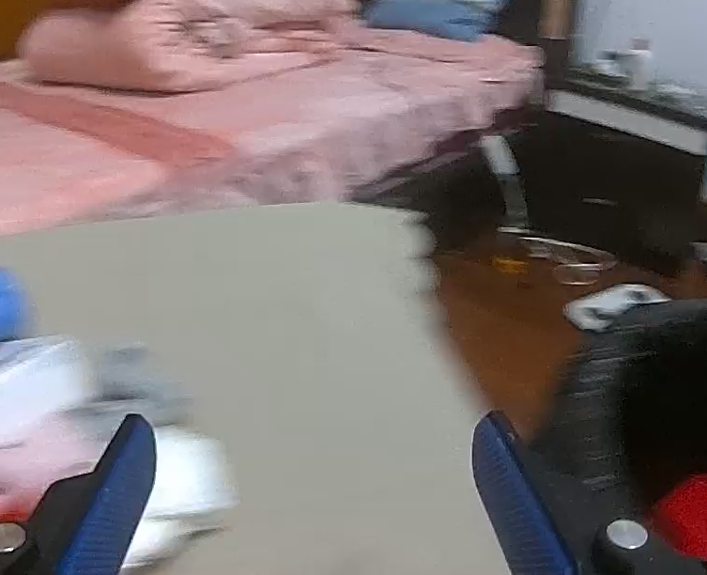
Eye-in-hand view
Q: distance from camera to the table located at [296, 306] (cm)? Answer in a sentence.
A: Looking through the camera, the table located at [296, 306] is about 38.5 centimetres away.
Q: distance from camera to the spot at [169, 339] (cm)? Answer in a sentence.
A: Looking through the camera, the spot at [169, 339] is about 34.6 centimetres away.
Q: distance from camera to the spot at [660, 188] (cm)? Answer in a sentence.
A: Looking through the camera, the spot at [660, 188] is about 134.4 centimetres away.
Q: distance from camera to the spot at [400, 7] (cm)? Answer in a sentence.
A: Looking through the camera, the spot at [400, 7] is about 168.0 centimetres away.
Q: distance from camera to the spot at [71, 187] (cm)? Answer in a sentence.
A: Looking through the camera, the spot at [71, 187] is about 70.9 centimetres away.
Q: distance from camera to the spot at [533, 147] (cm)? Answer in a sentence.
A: Looking through the camera, the spot at [533, 147] is about 154.1 centimetres away.
